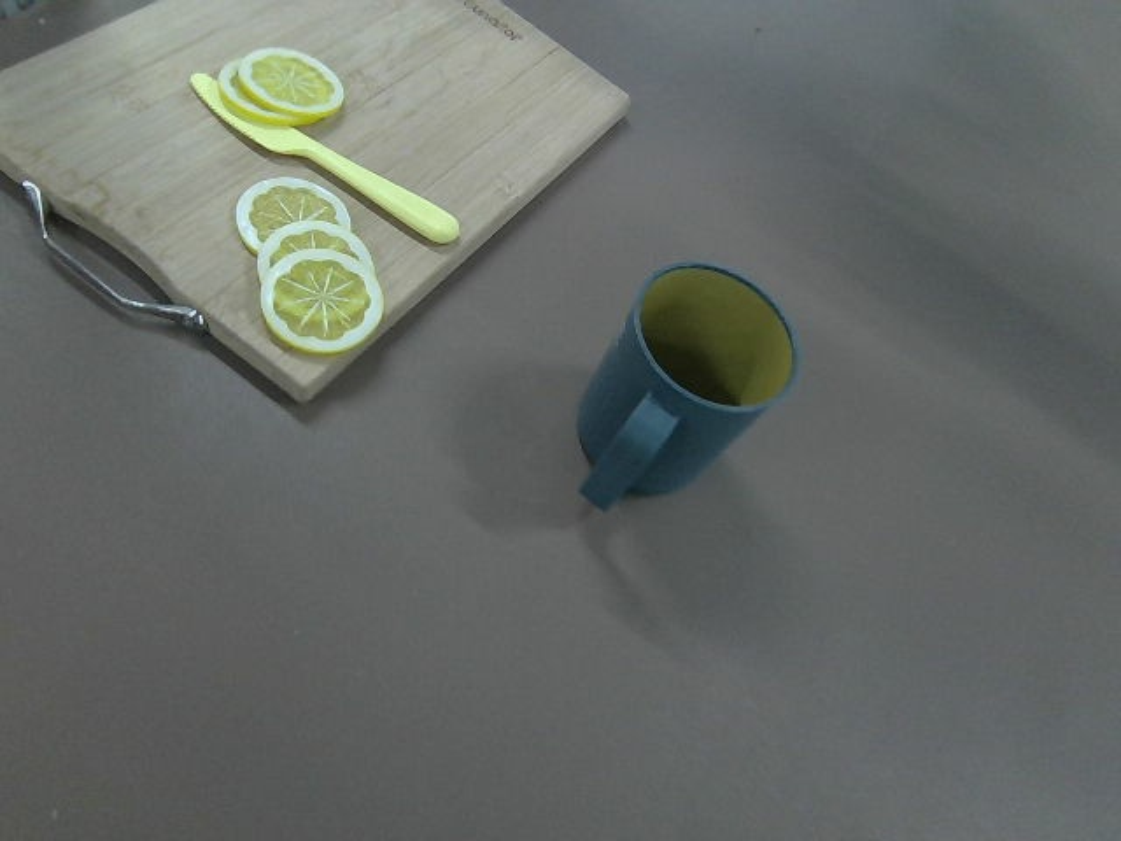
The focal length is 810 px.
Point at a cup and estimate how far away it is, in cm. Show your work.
Position in the image: (703, 358)
Edges: (586, 456), (764, 292)
Size in the image = √((764 − 586)² + (456 − 292)²) = 242 px
Physical size ≈ 12.1 cm
Depth = focal length × physical size ÷ size in the image = 810 × 12.1 ÷ 242 = 40.5 cm
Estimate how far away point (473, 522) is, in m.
0.394
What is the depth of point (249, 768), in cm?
31.6
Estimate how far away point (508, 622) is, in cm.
37.5
